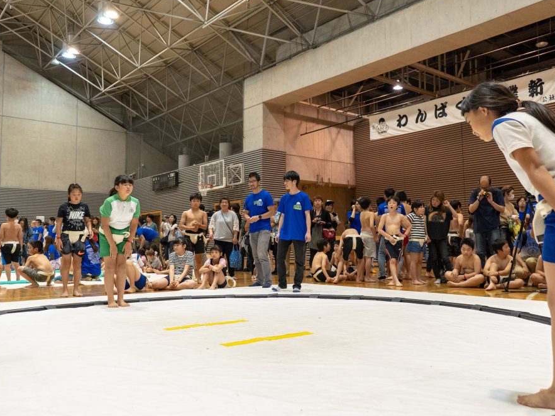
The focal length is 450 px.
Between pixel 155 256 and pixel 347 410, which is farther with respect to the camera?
pixel 155 256

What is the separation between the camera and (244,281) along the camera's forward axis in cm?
886

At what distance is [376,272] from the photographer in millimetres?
10806

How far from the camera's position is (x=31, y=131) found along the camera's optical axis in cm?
1843

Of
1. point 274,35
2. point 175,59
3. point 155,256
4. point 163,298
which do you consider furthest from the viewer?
point 175,59

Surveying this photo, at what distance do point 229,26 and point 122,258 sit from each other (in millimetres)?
10572

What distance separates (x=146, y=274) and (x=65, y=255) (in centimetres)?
411

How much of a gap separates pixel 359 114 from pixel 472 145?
4644mm

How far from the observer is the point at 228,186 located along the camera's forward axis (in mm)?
15645

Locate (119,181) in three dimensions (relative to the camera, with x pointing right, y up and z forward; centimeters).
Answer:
(-173, 29, 505)

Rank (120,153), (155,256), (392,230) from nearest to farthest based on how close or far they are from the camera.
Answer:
(392,230) → (155,256) → (120,153)

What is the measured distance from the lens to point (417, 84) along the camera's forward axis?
1508 cm

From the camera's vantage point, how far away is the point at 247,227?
8015mm

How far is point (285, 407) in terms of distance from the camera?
5.53 ft

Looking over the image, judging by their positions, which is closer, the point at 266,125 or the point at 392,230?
the point at 392,230

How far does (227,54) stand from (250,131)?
2.85m

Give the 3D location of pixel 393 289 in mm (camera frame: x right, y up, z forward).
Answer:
(1689, -1182, 6527)

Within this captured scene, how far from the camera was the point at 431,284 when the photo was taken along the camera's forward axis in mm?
7242

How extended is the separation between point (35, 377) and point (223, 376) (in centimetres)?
86

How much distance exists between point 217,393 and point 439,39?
948 cm

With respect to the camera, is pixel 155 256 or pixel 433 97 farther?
pixel 433 97

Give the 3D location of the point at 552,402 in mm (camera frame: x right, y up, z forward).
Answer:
(996, -705, 1610)

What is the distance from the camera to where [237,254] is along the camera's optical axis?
9.42 metres
